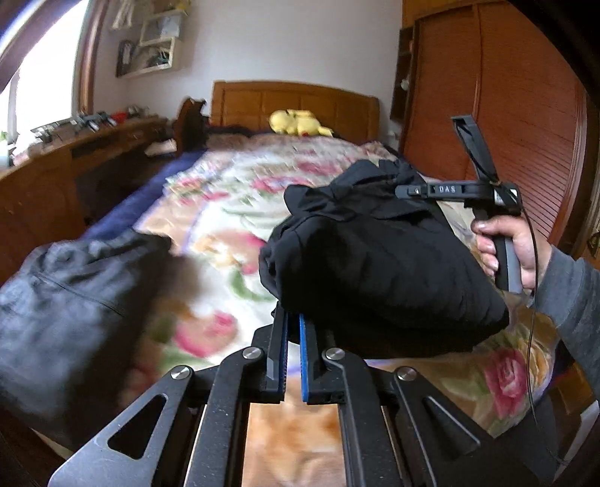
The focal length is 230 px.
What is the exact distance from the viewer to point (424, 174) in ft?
4.428

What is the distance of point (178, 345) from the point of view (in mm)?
230

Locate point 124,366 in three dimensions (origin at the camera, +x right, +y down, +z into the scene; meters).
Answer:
(-0.186, 0.124, 0.180)

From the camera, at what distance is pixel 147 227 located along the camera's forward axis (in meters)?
0.449

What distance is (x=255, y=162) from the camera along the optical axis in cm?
100.4

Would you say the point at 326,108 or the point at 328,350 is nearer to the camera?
the point at 328,350

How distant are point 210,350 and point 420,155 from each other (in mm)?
1761

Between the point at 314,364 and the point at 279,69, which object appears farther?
the point at 279,69

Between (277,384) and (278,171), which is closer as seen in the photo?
(277,384)

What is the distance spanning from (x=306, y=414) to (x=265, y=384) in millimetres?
146

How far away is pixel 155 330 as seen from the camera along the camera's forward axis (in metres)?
0.242

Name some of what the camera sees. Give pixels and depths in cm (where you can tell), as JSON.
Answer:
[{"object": "black garment", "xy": [383, 259]}, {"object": "floral blanket", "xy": [210, 225], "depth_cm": 48.4}]

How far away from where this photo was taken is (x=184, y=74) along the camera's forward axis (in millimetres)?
1338

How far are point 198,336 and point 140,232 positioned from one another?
0.199m

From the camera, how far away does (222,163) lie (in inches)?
37.36

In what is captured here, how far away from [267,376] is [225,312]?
0.771ft

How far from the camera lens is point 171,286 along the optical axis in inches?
12.53

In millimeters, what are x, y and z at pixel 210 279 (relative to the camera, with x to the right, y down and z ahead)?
(-131, 40, 344)
